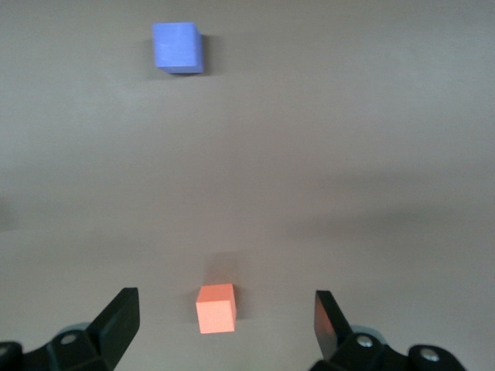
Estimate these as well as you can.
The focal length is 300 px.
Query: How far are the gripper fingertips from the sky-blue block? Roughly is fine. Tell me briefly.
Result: About 394 millimetres.
